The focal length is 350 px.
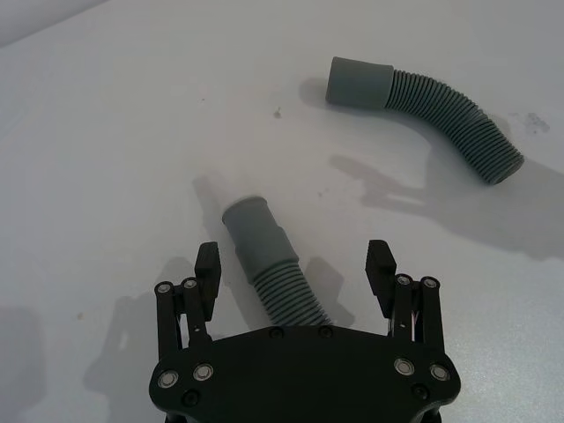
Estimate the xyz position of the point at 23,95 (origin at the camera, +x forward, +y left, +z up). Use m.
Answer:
(0.212, 0.159, 0.072)

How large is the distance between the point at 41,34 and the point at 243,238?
0.203 metres

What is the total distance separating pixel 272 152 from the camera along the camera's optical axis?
21.5cm

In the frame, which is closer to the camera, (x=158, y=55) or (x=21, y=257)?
(x=21, y=257)

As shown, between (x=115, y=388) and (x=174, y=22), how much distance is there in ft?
0.790

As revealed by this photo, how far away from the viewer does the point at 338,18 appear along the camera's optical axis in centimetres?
28.1

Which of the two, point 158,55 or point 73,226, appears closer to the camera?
point 73,226

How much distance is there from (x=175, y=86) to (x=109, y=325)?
5.97 inches

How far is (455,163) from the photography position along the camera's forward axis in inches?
9.31

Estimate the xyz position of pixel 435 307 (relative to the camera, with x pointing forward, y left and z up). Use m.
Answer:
(0.130, -0.058, -0.036)

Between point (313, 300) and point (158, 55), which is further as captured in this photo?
point (158, 55)

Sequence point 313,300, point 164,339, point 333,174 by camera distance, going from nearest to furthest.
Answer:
point 164,339 → point 313,300 → point 333,174

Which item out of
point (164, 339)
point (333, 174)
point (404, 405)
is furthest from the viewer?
point (333, 174)

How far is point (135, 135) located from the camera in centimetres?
20.8

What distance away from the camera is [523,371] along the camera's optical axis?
0.176 meters

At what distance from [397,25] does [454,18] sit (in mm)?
64

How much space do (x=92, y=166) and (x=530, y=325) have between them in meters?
0.260

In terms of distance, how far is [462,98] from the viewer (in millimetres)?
227

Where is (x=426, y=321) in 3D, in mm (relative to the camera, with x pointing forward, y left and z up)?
(124, -52, -39)

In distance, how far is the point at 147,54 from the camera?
237 mm

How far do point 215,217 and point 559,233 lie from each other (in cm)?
21.7

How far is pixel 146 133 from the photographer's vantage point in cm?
21.0

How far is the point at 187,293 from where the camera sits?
5.55 inches
